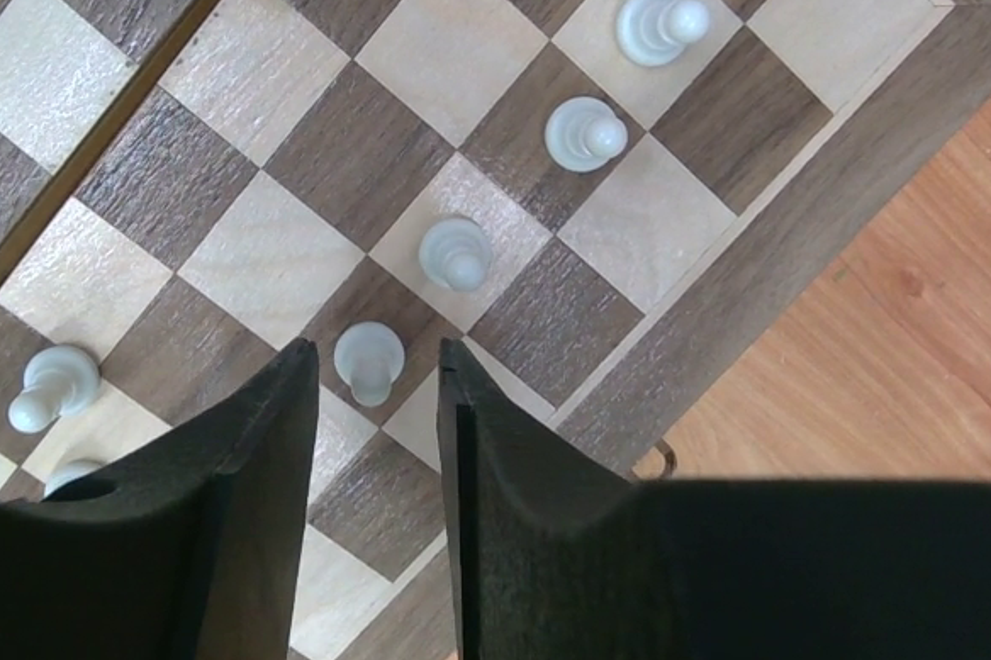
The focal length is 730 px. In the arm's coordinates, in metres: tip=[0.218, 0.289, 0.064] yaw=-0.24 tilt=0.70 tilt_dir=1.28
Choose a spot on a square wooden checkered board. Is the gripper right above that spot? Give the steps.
Square wooden checkered board: pixel (335, 126)
Where the gripper would land: (376, 337)
Offset right in the picture: about -0.008 m
Offset up in the picture: about 0.046 m
Picture right, in the arm's axes = (cos(yaw), sin(yaw)) = (cos(-0.24), sin(-0.24)) = (0.971, -0.238)
Picture up, in the arm's axes = (-sin(yaw), cos(yaw)) = (0.238, 0.971)
Move = offset right * picture right + offset up * picture up = -0.008 * (0.971, -0.238) + 0.046 * (0.238, 0.971) = (0.003, 0.047) m
Target = tip + move = (0.218, 0.289) + (0.003, 0.047) = (0.221, 0.336) m
Distance to move = sqrt(0.003^2 + 0.047^2) = 0.047 m
Lined up (within 0.02 m)? 0.047 >= 0.02, so no
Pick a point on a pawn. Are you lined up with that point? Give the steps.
Pawn: pixel (60, 375)
Where the gripper would land: (376, 337)
Offset right in the picture: about -0.068 m
Offset up in the picture: about -0.006 m
Picture right, in the arm's axes = (cos(yaw), sin(yaw)) = (cos(-0.24), sin(-0.24)) = (0.971, -0.238)
Picture up, in the arm's axes = (-sin(yaw), cos(yaw)) = (0.238, 0.971)
Move = offset right * picture right + offset up * picture up = -0.068 * (0.971, -0.238) + (-0.006) * (0.238, 0.971) = (-0.067, 0.010) m
Target = tip + move = (0.218, 0.289) + (-0.067, 0.010) = (0.151, 0.299) m
Distance to move = sqrt((-0.067)^2 + 0.010^2) = 0.068 m
Lined up (within 0.02 m)? 0.068 >= 0.02, so no
